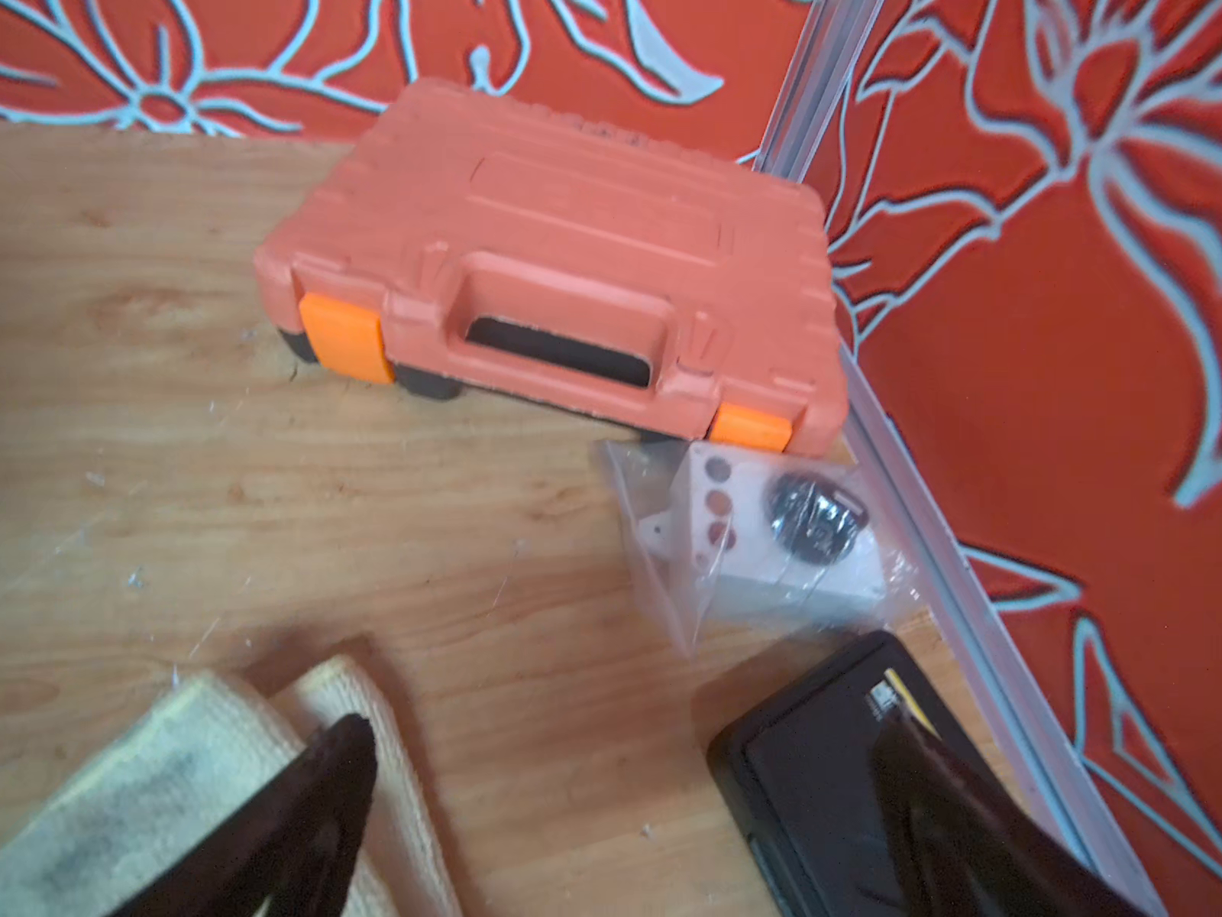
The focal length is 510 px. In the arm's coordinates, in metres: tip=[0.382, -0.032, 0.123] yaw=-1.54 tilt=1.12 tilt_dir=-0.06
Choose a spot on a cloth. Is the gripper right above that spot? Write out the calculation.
Cloth: at (114, 794)
Spot straight below the gripper: (572, 798)
Error right in the picture ≈ -0.128 m
Error up in the picture ≈ -0.004 m
Picture right, in the arm's axes = (cos(yaw), sin(yaw)) = (cos(-1.54), sin(-1.54)) = (0.031, -1.000)
Picture up, in the arm's axes = (-sin(yaw), cos(yaw)) = (1.000, 0.031)
Move = error right × picture right + error up × picture up = -0.128 × (0.031, -1.000) + (-0.004) × (1.000, 0.031) = (-0.008, 0.128) m
New position = tip + move = (0.382, -0.032) + (-0.008, 0.128) = (0.374, 0.096) m
Length of the move = √((-0.008)² + 0.128²) = 0.128 m
Lined up (within 0.02 m)? 0.128 ≥ 0.02, so no
